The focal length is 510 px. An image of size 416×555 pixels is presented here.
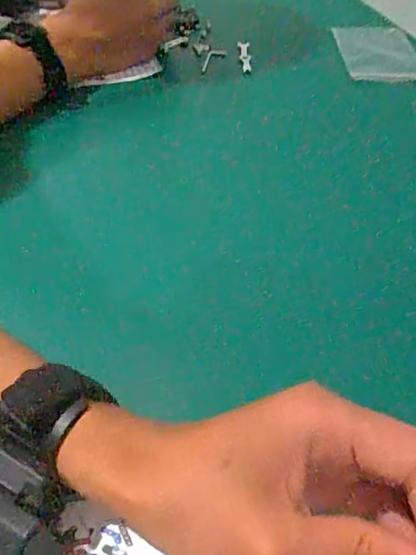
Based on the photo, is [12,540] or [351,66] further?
[351,66]

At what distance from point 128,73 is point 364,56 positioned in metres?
0.27

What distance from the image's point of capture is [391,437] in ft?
0.59

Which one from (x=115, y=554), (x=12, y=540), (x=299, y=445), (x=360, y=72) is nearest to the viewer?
(x=299, y=445)

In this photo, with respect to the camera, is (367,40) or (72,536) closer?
(72,536)

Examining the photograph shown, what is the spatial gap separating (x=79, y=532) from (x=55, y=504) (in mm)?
36

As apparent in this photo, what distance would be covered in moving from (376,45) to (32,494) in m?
0.59

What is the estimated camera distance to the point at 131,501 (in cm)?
19.8

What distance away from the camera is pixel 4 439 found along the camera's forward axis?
22.3 centimetres

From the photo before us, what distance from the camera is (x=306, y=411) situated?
0.19m

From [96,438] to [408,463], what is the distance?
0.13 metres

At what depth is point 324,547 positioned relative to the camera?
6.81 inches

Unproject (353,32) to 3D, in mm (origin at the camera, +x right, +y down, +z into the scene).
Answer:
(176, -295, 618)

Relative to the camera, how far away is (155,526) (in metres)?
0.19

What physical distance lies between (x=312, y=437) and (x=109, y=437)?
0.289ft

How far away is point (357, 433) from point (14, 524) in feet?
0.49

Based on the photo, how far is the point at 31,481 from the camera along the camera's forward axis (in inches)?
8.83

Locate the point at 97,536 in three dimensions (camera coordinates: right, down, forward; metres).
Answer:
(-0.054, 0.128, 0.246)

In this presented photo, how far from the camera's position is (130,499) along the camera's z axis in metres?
0.20

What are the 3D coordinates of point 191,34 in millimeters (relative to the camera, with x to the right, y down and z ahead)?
(-21, -297, 628)

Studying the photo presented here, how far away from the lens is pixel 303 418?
0.618 feet

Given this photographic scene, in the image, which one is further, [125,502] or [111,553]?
[111,553]

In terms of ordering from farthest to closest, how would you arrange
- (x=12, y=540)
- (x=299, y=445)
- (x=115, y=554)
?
(x=115, y=554) → (x=12, y=540) → (x=299, y=445)
